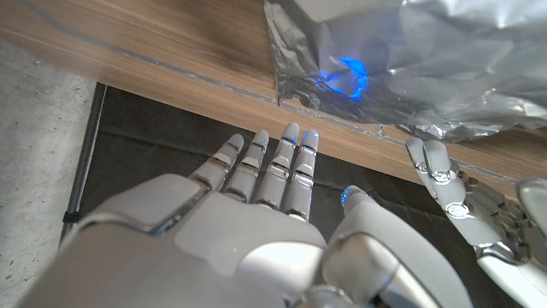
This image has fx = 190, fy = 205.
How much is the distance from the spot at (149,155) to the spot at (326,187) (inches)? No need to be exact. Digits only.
19

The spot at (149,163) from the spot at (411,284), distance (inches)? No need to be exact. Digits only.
23

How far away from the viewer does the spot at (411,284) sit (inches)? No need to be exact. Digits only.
2

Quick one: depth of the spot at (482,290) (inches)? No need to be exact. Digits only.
24

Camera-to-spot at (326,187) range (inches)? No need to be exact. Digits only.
21

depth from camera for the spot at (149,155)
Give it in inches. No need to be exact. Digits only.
20

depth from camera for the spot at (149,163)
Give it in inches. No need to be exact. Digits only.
20

